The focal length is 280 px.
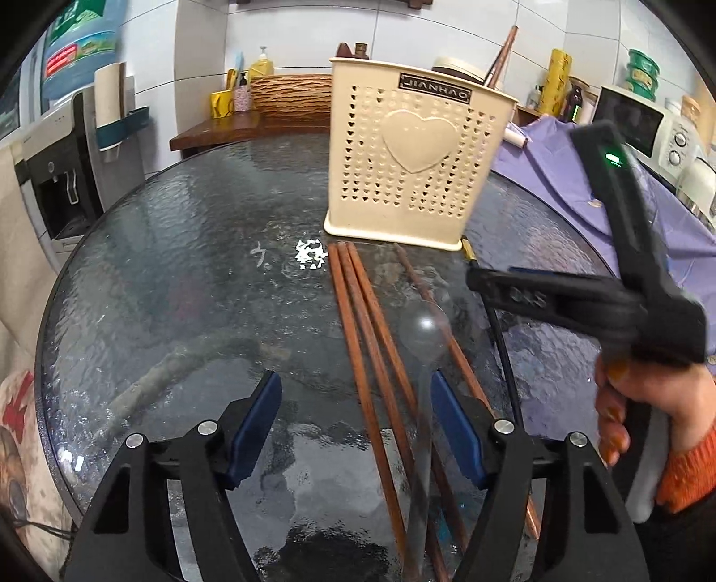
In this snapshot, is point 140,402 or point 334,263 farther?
point 334,263

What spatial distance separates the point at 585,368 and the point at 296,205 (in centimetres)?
32.9

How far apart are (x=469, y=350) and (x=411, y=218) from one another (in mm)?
124

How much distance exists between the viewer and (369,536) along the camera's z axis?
9.4 centimetres

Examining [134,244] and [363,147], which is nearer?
[363,147]

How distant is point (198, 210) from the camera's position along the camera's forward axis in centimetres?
26.8

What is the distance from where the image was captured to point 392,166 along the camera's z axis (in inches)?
7.67

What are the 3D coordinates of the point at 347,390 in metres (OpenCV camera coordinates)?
(-0.006, 0.050, 0.149)

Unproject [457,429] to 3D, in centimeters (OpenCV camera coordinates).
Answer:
(3.2, 4.2, 7.8)

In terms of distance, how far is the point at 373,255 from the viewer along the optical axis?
9.16 inches

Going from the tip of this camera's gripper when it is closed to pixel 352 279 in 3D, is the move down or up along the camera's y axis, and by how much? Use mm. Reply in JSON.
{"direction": "up", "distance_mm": 51}

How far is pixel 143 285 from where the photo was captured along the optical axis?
18.2 centimetres

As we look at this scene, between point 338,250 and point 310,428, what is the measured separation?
0.14 metres

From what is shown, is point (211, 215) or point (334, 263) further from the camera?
point (211, 215)

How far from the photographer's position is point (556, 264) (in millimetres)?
276

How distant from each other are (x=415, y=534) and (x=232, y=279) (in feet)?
0.68

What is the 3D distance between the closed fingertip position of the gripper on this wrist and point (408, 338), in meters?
0.05

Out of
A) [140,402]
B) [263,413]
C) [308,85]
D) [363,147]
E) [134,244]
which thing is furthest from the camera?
[308,85]

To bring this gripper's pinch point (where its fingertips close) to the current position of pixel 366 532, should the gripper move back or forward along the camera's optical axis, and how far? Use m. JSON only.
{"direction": "back", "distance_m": 0.035}

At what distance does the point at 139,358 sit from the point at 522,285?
0.761 feet

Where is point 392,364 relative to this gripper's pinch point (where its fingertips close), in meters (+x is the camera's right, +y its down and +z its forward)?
(0.021, 0.002, 0.027)

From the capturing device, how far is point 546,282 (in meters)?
0.10

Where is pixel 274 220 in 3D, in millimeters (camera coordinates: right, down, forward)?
(-84, -81, 259)

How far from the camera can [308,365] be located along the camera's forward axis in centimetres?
15.8

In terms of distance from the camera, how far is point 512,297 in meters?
0.12

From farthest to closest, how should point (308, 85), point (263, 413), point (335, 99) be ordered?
point (308, 85) > point (335, 99) > point (263, 413)

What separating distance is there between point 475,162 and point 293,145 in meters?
0.40
